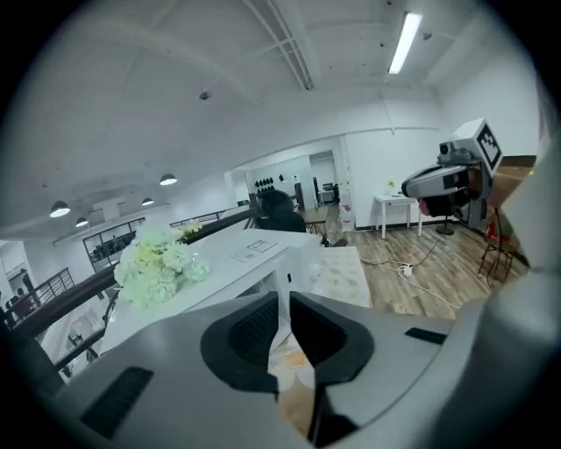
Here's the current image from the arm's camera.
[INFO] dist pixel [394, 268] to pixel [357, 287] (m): 1.57
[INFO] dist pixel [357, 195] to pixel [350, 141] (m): 1.18
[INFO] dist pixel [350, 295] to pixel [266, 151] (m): 3.44
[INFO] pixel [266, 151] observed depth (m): 3.04
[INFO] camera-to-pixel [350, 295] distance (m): 0.40
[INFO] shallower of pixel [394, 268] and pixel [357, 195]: pixel [394, 268]
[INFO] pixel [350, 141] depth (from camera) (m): 2.38
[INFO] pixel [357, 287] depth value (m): 0.43
